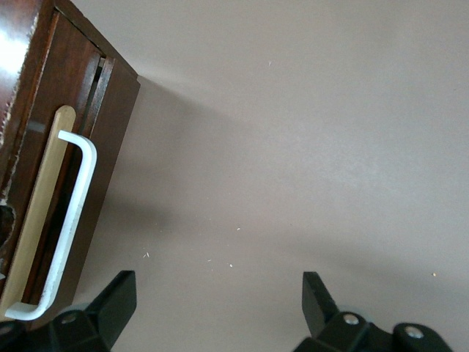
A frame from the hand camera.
1. Does the white bar handle located at (22, 311) lie left or right of the jaws?
To grasp the white bar handle located at (22, 311), the jaws have to slide left.
2. Would moving the gripper 130 mm in its pointing direction leave it still before the white bar handle located at (22, 311)?
No
3. Homework: in the wrist camera image, how far above or below the gripper axis is the white bar handle located at (22, 311)?
The up/down move of the end effector in its own frame that lines it up with the white bar handle located at (22, 311) is 57 mm down.
